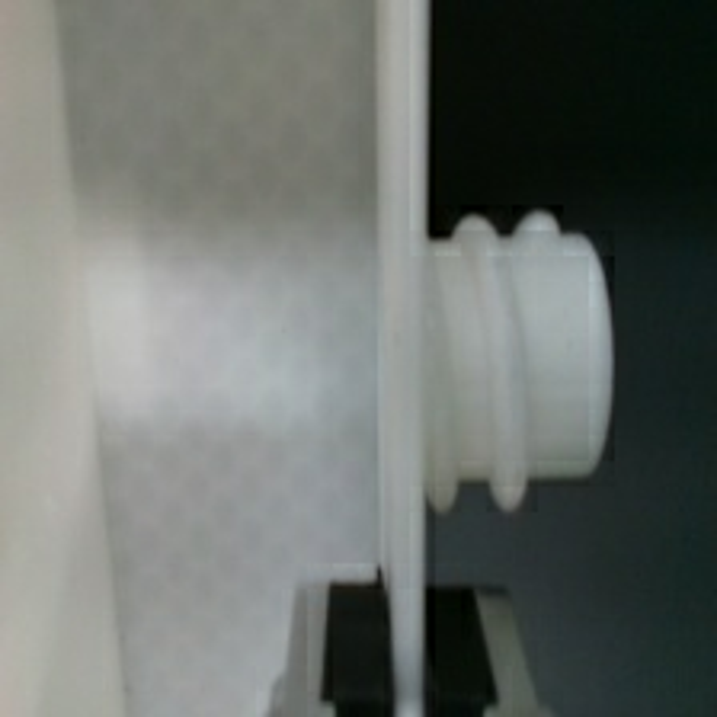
Query: Straight-line distance, the point at x=596, y=596 to the point at x=696, y=628?
A. 0.015 m B. 0.025 m
Result: B
Query: Quick one: depth of the point at x=625, y=561?
A. 0.121 m B. 0.224 m
Result: A
Query: Could you estimate how far the point at x=472, y=568 is from the camera?
A. 0.240 m B. 0.060 m C. 0.120 m D. 0.030 m
Result: C
Query: How far is the point at x=673, y=100 from the point at x=472, y=568?
A. 0.320 m B. 0.072 m C. 0.675 m D. 0.152 m
Result: B
Query: Length of the straight line joining the point at x=612, y=571 and the point at x=625, y=561?
Result: 0.003 m
Query: Camera distance of the point at x=612, y=571?
A. 0.121 m B. 0.204 m C. 0.042 m D. 0.071 m
Result: A
Query: Is the point at x=696, y=628 in excess of 0.05 m from the lens?
A. No B. Yes
Result: B
